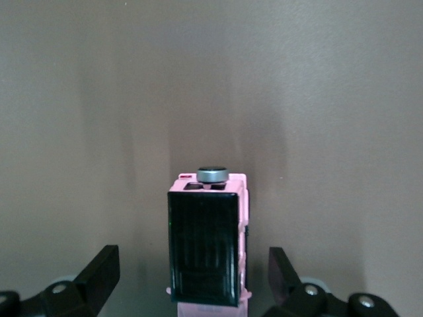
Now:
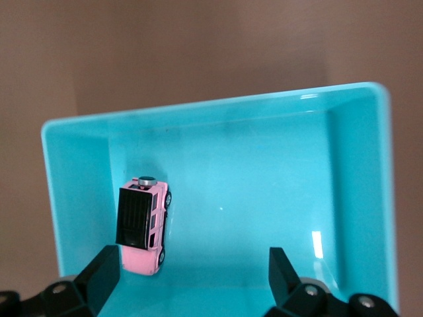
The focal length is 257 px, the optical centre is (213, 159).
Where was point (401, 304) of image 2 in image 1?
out of view
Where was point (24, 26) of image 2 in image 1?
out of view
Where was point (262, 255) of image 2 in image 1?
out of view
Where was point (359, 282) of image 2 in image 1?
out of view
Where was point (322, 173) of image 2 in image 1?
out of view
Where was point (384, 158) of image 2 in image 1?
out of view
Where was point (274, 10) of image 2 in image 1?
[270, 200]
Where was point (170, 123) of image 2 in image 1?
out of view
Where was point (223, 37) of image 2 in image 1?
hidden
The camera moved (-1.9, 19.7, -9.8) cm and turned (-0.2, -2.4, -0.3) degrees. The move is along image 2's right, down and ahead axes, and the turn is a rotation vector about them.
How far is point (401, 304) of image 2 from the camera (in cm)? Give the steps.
Same point in image 1: out of view, so can't triangulate
Depth by eye ≈ 28.4 cm
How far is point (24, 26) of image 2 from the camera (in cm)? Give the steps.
Same point in image 1: out of view, so can't triangulate
Depth by eye ≈ 34.1 cm
